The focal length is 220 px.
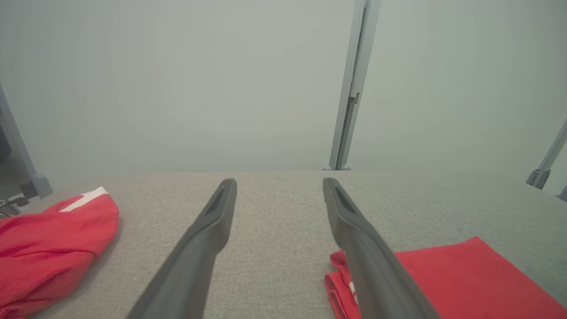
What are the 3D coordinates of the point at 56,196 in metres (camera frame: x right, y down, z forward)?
(-0.397, 0.048, 0.366)

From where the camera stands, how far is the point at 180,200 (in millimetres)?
346

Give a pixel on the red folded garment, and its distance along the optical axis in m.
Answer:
(469, 284), 0.201 m

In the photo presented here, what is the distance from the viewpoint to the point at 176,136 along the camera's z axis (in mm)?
670

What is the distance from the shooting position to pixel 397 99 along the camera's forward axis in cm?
73.3

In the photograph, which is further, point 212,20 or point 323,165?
point 323,165

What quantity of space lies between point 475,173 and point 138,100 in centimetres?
92.4

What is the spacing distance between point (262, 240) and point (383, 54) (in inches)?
26.85

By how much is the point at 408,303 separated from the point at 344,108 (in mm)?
736

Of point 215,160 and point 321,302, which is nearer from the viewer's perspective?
point 321,302

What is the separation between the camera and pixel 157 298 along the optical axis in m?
0.05

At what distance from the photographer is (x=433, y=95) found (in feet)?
2.43

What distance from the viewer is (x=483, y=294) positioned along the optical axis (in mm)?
190

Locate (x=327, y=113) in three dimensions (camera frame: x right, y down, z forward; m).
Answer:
(0.147, -0.184, 0.720)

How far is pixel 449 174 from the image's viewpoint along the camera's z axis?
0.52 m

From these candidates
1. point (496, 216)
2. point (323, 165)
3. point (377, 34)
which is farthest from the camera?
point (323, 165)

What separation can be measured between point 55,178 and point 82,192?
47.8cm

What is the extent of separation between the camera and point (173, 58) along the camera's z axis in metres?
0.58
